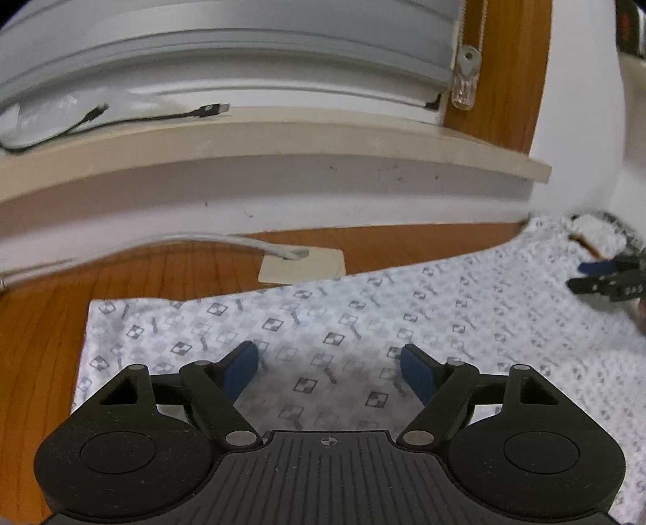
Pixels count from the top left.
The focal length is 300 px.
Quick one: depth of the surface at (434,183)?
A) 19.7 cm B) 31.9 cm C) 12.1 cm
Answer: B
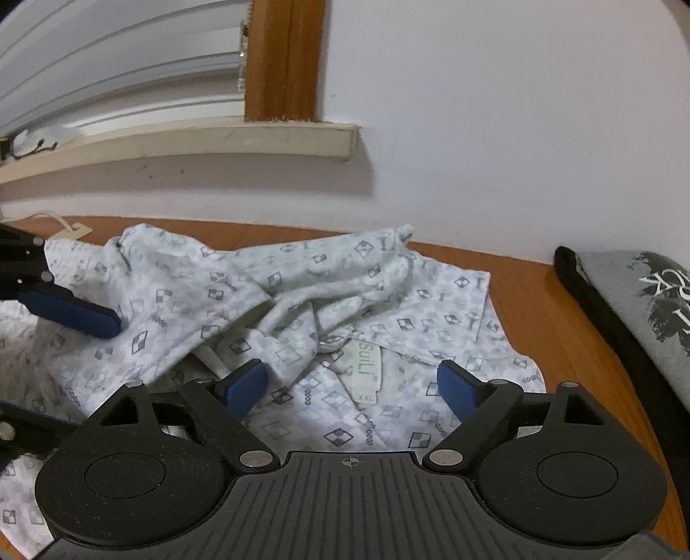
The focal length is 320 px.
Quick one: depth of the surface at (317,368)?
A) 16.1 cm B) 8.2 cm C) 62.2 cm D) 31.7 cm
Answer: A
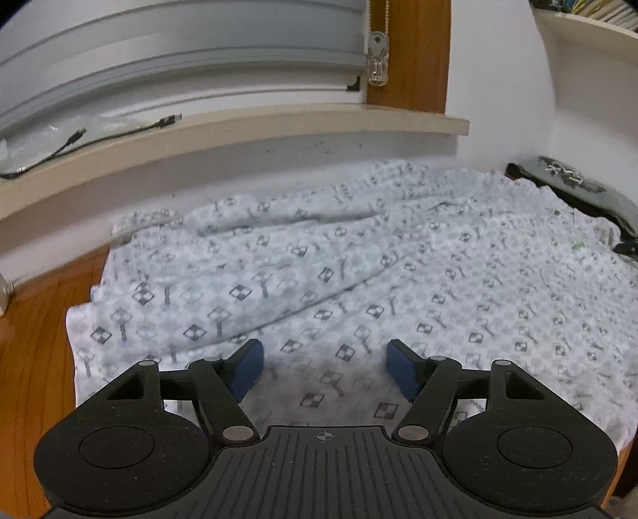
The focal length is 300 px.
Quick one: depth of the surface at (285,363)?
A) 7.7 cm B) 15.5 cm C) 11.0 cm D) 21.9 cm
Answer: B
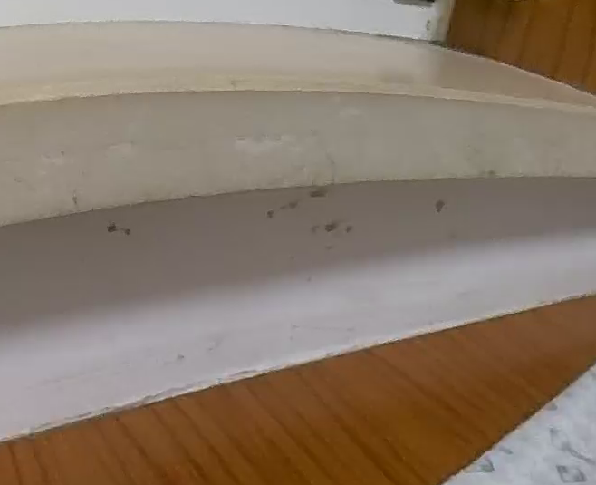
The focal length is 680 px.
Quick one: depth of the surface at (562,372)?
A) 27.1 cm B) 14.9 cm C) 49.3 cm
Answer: A
